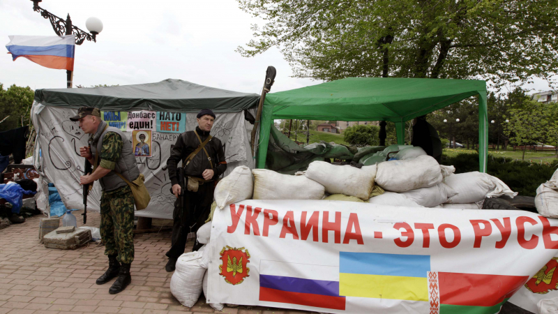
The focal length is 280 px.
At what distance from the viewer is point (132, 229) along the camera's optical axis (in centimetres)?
279

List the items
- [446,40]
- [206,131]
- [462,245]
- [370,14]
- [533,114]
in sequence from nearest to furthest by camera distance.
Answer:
1. [462,245]
2. [206,131]
3. [370,14]
4. [446,40]
5. [533,114]

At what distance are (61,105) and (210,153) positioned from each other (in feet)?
9.22

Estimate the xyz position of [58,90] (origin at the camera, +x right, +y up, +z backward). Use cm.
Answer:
(-335, 101, -424)

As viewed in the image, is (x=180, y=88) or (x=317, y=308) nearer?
(x=317, y=308)

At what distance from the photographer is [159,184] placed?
4.34m

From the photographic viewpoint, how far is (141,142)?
4.35 metres

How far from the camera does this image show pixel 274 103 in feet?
12.3

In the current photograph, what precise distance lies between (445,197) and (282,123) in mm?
10851

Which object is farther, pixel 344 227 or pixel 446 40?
pixel 446 40

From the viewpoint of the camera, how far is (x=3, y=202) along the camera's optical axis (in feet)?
15.5

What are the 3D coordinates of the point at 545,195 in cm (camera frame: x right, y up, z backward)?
(228, -33, -239)

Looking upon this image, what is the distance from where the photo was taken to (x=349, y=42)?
6.39m

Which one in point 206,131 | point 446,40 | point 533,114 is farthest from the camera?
point 533,114

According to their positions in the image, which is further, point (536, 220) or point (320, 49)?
point (320, 49)

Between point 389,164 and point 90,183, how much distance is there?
10.5ft

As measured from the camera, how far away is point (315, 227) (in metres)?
2.42

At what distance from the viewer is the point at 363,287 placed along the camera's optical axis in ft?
7.45

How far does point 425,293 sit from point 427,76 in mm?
6849

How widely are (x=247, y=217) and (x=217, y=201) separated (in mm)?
325

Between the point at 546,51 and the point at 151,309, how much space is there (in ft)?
29.5

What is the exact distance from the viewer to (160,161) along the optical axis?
4.35 meters

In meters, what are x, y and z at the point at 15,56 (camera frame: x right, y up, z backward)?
(-4.98, 1.89, -5.28)
